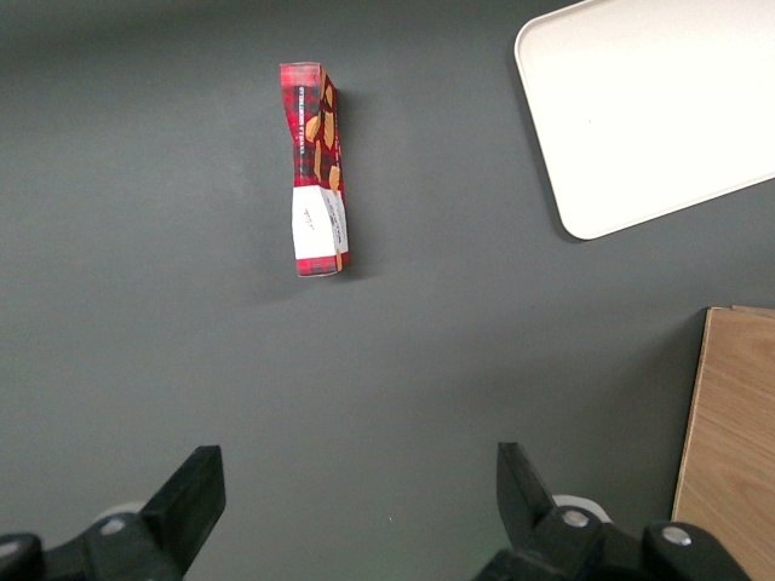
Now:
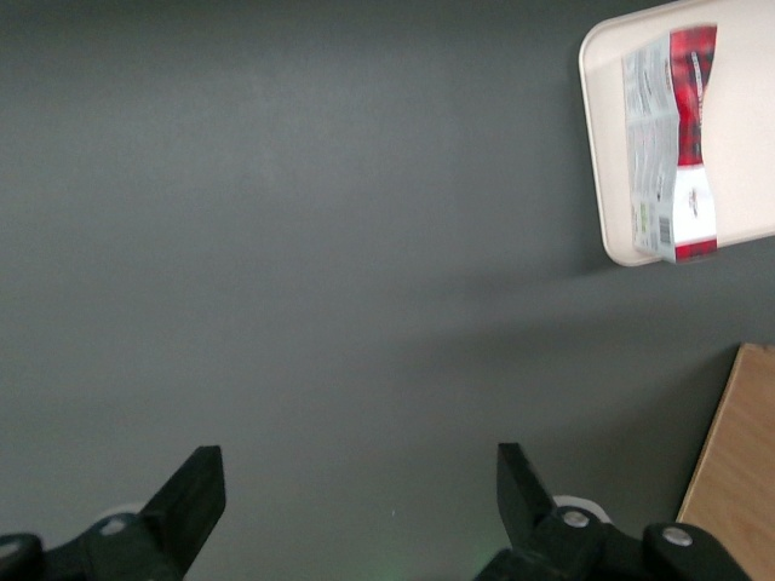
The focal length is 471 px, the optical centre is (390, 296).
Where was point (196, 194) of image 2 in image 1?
[168, 212]
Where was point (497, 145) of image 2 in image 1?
[450, 139]
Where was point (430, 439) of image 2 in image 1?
[420, 436]
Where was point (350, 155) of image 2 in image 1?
hidden
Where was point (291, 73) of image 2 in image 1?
[251, 90]
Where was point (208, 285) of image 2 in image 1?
[186, 300]
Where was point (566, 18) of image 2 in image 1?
[498, 20]
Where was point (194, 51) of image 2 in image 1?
[158, 78]
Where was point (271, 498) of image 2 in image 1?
[264, 516]
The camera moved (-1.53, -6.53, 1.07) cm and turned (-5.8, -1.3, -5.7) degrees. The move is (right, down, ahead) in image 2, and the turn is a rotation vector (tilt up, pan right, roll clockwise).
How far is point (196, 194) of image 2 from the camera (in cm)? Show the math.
In image 1: (168, 212)
Lens distortion: small
With the camera's turn undone = (168, 212) rotated by (5.8, 1.3, 5.7) degrees = (187, 141)
Shift in y = 141 - 194 = -53 px
Pixels from centre = 141 - 296 = -155 px
Depth = (focal length * move down - pixels from centre * move ahead) / shift = (471 * (-6.53) - (-155) * 1.07) / (-53) = (-3075.63 - (-165.85)) / (-53) = -2909.78 / (-53) = 54.9 cm
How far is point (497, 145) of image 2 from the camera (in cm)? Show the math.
In image 1: (450, 139)
Lens distortion: small
With the camera's turn undone = (450, 139) rotated by (5.8, 1.3, 5.7) degrees = (482, 91)
Shift in y = 91 - 145 = -54 px
Pixels from centre = 91 - 296 = -205 px
Depth = (focal length * move down - pixels from centre * move ahead) / shift = (471 * (-6.53) - (-205) * 1.07) / (-54) = (-3075.63 - (-219.35)) / (-54) = -2856.28 / (-54) = 52.9 cm
